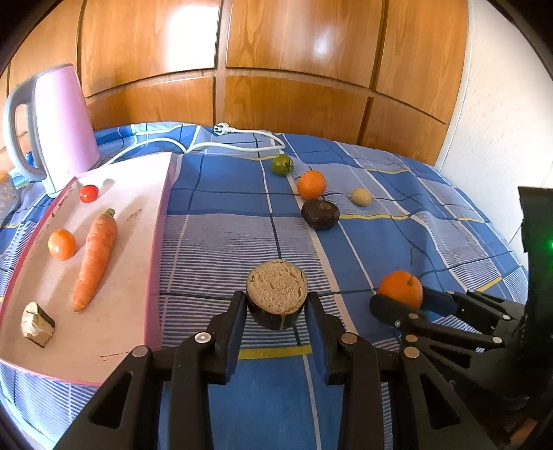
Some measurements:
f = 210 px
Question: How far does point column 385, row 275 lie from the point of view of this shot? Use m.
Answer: 0.187 m.

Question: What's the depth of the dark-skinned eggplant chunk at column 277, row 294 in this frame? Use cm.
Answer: 11.1 cm.

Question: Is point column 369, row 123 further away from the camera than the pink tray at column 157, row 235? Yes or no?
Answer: Yes.

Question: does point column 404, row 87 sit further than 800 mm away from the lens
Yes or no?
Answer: No.

